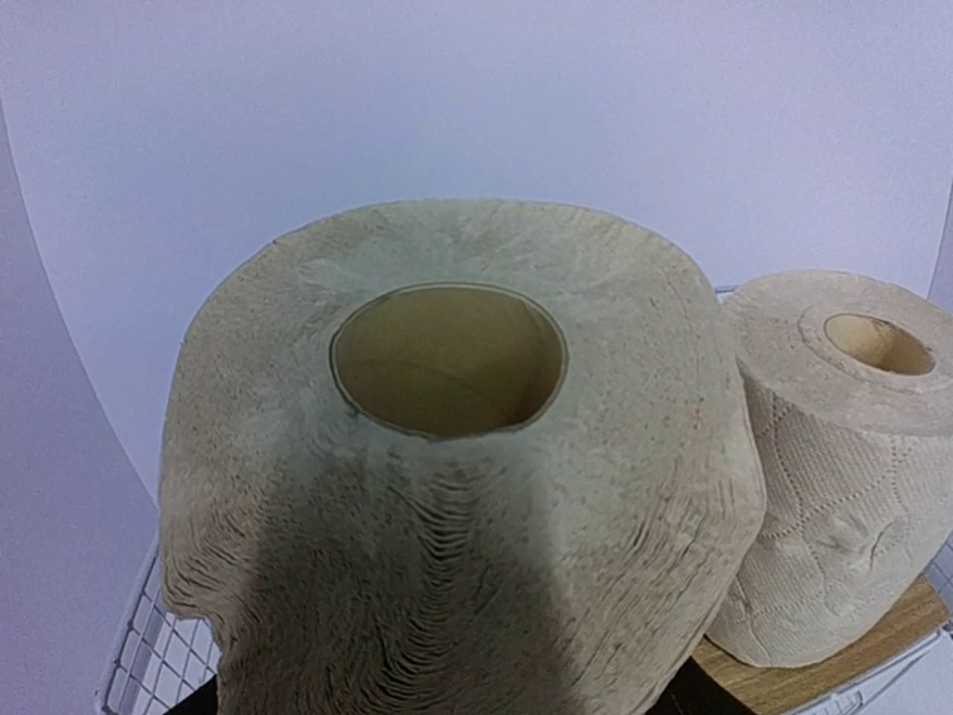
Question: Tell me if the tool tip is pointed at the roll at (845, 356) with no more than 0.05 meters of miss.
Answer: no

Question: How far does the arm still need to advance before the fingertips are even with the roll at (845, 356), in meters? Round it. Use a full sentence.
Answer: Moving straight along its axis, the tool tip reaches the level of the roll at (845, 356) after 0.04 meters.

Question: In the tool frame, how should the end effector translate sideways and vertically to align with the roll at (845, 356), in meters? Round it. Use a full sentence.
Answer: The sideways and vertical offset from the gripper's axis to the roll at (845, 356) is 0.11 meters right and 0.04 meters up.

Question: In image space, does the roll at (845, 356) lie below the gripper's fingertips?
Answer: No.

